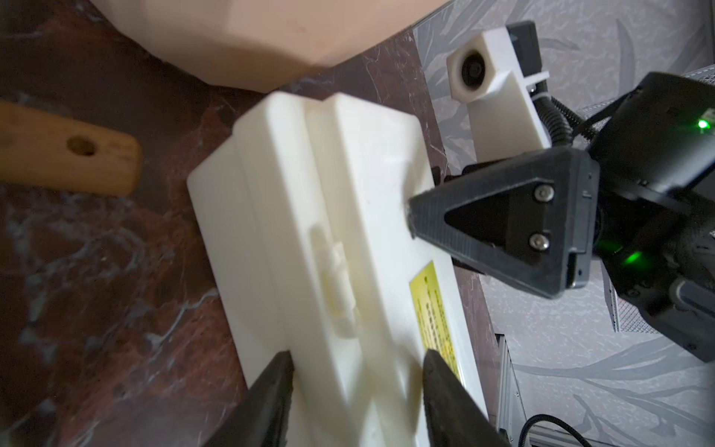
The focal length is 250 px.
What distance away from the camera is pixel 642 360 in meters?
0.515

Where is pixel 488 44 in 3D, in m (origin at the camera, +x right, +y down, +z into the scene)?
(0.074, -0.093, 0.140)

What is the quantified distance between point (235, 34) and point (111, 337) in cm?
11.9

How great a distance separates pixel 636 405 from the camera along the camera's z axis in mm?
557

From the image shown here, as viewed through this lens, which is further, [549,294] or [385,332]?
[549,294]

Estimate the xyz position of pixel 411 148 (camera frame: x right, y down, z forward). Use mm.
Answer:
(27, -34, 124)

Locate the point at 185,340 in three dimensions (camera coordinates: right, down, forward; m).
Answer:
(-0.077, 0.050, 0.113)

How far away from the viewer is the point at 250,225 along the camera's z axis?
9.7 centimetres

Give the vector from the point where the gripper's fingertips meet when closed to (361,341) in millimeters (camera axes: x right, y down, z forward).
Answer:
(2, -12, -9)

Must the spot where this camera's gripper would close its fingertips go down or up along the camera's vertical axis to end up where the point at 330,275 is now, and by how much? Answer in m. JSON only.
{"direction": "up", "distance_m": 0.034}

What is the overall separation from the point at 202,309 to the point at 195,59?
0.359ft

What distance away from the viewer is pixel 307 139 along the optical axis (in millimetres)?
84

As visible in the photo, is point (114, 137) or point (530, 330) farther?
point (530, 330)

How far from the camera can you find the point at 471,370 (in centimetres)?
14.7

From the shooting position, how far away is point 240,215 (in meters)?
0.100

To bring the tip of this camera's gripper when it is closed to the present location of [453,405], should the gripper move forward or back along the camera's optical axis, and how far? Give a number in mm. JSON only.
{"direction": "back", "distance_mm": 27}

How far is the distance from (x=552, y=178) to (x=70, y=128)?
0.182 m

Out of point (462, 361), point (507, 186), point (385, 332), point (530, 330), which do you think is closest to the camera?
point (385, 332)

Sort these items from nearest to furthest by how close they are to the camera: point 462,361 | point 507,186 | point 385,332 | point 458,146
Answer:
point 385,332, point 507,186, point 462,361, point 458,146

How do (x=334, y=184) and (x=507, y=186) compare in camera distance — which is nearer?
(x=334, y=184)

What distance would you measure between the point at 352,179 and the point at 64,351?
0.112 m

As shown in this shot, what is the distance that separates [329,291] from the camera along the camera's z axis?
82mm

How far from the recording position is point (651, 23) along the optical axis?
367 millimetres

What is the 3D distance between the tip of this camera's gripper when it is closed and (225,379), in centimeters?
7.3

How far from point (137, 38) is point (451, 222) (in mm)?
165

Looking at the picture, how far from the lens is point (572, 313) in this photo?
0.550m

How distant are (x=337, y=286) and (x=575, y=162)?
116 millimetres
